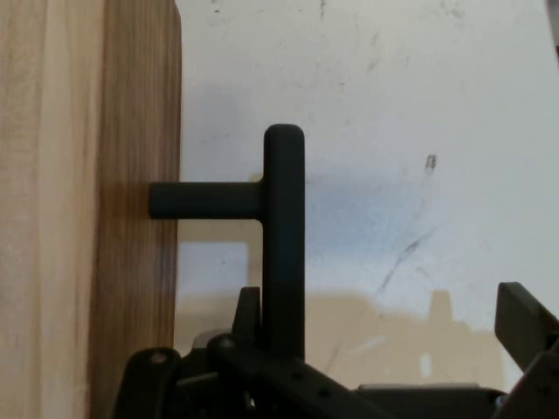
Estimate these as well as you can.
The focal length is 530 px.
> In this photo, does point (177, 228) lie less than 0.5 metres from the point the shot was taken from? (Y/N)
Y
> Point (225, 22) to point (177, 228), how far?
0.109 metres
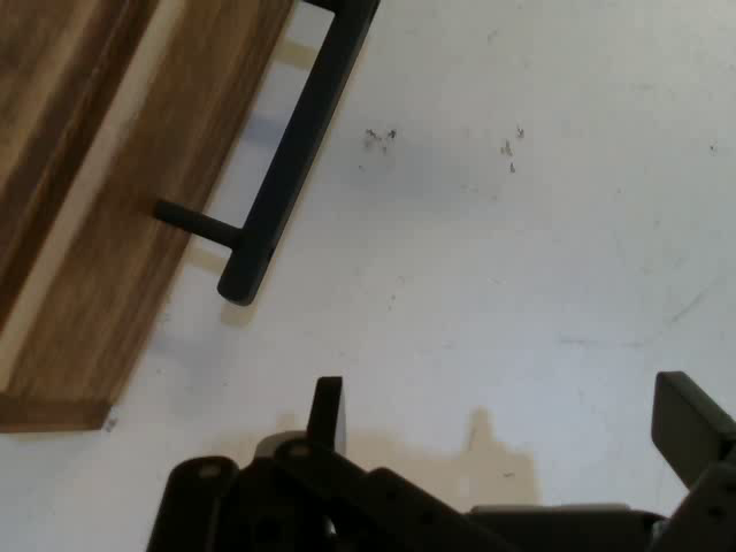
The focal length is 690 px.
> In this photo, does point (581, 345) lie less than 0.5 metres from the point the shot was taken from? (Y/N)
Y
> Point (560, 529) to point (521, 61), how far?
0.333 metres
